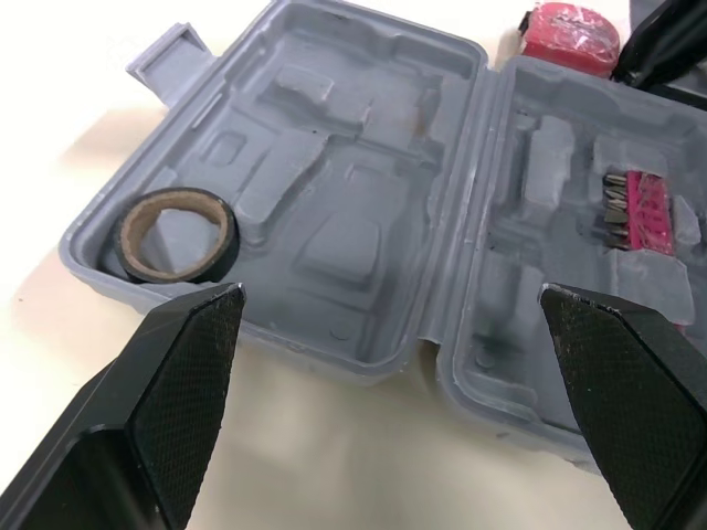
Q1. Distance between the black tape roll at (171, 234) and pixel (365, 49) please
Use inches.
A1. Looks like 6.1 inches.

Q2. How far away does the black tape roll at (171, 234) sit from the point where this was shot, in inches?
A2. About 6.2 inches.

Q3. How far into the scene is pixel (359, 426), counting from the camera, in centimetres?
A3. 13.5 centimetres from the camera.

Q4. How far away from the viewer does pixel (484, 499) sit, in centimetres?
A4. I'd estimate 12.9 centimetres.

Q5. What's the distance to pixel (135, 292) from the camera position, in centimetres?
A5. I'd estimate 13.5 centimetres.

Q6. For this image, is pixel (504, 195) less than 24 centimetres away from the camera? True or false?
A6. true

